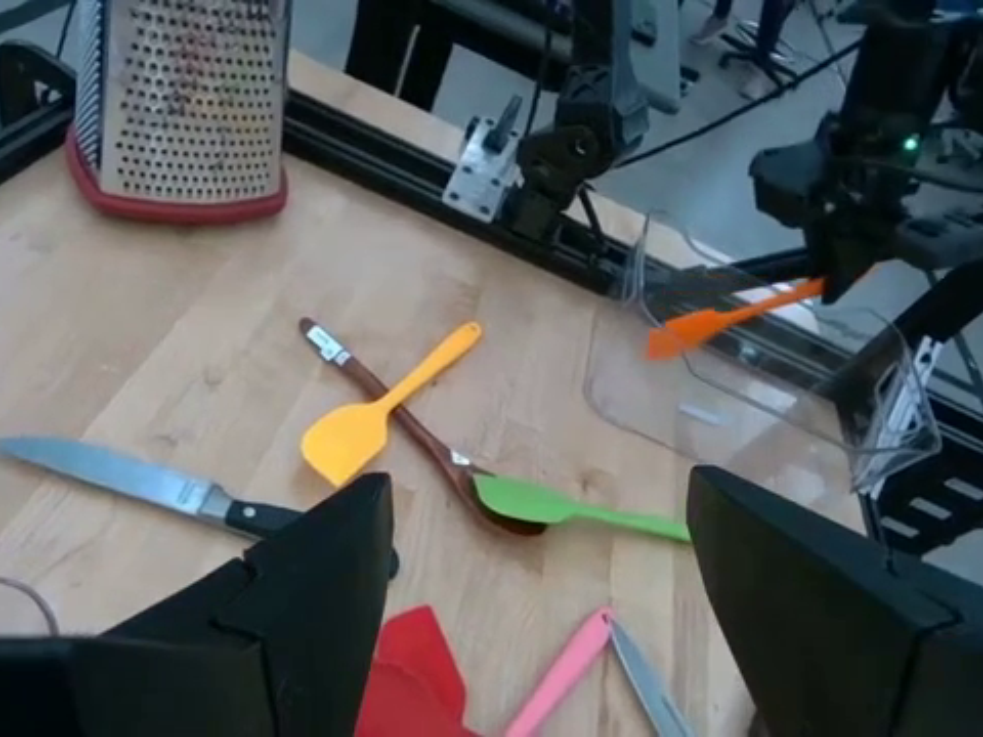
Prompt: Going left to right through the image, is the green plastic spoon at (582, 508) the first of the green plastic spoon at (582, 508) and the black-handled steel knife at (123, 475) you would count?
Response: no

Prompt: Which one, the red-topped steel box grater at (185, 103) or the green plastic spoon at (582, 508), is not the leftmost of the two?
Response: the green plastic spoon

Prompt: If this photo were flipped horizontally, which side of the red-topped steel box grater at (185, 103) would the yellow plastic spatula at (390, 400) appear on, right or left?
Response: left

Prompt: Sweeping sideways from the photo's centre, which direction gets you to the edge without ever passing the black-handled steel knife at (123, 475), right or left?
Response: right

